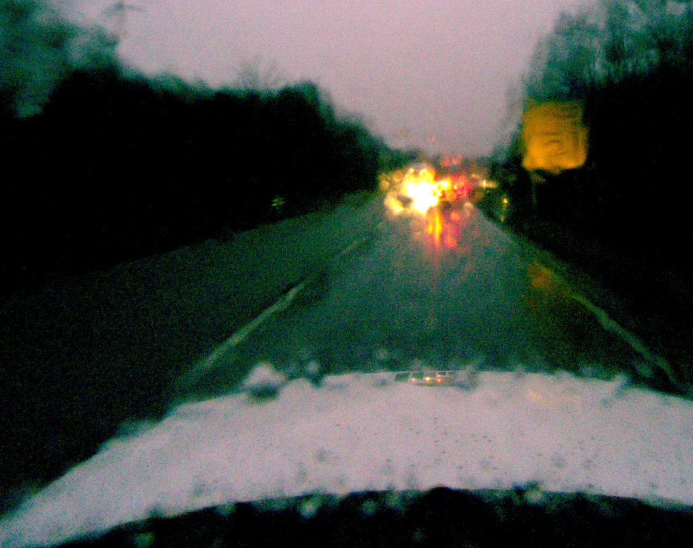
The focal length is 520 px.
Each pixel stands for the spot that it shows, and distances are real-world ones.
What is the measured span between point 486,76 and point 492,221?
5.52 m

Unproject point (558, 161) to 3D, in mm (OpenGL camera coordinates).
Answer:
(8000, 4042, -18130)

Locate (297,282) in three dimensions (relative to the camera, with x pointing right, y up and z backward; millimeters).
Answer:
(-642, -90, -7761)

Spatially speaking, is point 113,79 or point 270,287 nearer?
point 270,287

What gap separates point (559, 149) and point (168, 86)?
53.5ft

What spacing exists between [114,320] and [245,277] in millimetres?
2331

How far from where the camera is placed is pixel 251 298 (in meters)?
7.15

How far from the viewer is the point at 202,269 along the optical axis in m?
9.76

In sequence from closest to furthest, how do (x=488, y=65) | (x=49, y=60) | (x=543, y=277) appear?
(x=49, y=60)
(x=488, y=65)
(x=543, y=277)

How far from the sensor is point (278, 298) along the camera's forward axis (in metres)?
7.01

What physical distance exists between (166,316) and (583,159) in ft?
53.7

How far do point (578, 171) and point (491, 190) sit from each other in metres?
3.35

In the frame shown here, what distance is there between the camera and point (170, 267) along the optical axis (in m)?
9.89

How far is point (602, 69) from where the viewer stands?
1682 cm

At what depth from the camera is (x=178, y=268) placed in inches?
382

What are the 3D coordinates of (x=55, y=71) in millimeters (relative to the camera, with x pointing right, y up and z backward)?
(-8885, 6257, -16823)

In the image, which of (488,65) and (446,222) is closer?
(488,65)

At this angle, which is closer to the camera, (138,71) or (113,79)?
(113,79)

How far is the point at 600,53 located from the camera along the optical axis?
16.7 meters

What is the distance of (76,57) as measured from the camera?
17.1m

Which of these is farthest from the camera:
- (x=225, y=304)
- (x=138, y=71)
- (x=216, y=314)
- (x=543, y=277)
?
(x=138, y=71)

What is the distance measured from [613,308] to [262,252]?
293 inches

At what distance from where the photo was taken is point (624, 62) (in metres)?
16.5
